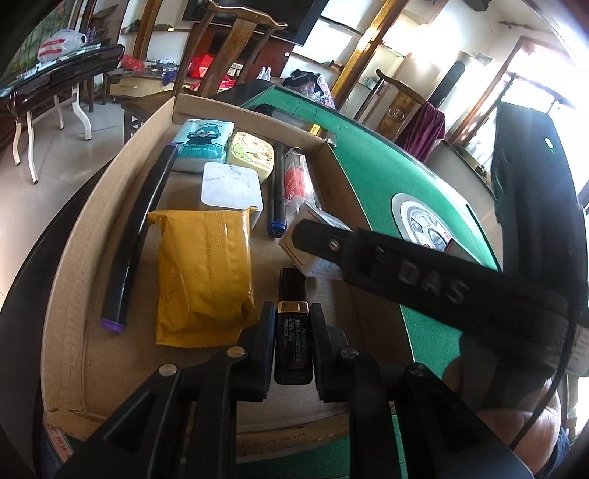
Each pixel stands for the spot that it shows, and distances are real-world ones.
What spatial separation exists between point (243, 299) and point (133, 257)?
0.066 metres

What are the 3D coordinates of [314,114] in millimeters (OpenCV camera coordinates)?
(51, -315, 464)

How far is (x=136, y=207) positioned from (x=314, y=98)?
1800 mm

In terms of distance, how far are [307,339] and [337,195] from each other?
169 millimetres

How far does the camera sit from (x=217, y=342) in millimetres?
102

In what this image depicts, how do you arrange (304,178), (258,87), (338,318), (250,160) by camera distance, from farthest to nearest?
1. (258,87)
2. (304,178)
3. (250,160)
4. (338,318)

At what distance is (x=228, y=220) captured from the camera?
11.6 cm

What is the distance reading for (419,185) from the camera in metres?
0.472

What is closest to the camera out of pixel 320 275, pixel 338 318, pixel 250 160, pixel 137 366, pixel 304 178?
pixel 137 366

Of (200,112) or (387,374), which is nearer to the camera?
(387,374)

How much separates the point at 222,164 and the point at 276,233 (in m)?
0.069

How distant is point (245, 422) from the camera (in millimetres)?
93

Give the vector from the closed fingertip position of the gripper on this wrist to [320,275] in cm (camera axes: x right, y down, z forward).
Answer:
(1.7, -1.9, 0.2)

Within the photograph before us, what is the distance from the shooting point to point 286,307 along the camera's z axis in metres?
0.109

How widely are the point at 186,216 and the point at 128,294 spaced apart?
53mm

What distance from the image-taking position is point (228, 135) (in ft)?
0.626

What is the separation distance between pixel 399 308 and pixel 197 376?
0.133 meters

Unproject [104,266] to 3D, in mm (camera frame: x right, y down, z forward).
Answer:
(-115, 11, 103)

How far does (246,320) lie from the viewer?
0.350 feet

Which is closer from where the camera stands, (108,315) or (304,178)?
(108,315)

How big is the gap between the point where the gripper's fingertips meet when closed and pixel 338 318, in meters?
0.048

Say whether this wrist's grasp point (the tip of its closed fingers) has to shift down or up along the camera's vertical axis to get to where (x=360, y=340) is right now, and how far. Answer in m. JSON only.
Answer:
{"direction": "down", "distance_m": 0.034}

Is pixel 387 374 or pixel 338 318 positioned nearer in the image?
pixel 387 374

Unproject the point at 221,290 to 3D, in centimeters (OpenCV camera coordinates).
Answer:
(-3.4, 2.0, 10.2)

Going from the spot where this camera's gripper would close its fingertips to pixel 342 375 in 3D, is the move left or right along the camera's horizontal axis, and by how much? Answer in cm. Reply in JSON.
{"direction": "right", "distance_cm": 1.8}

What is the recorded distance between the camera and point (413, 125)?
1.024 m

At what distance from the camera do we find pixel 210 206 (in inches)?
5.30
